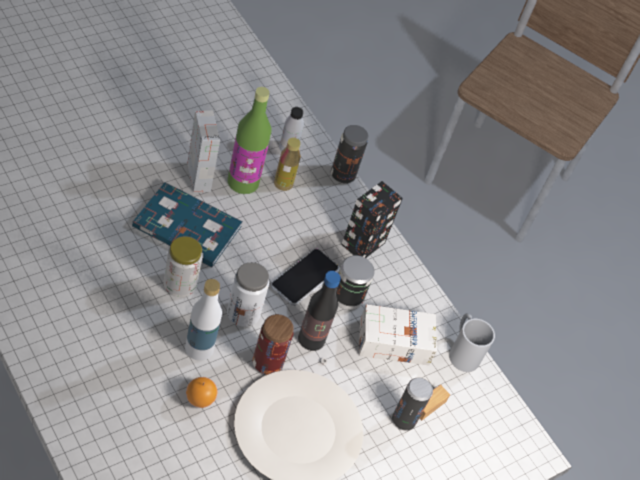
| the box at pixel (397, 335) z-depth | 2.42 m |
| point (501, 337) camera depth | 3.70 m |
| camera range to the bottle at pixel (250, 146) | 2.53 m |
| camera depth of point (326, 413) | 2.34 m |
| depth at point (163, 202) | 2.57 m |
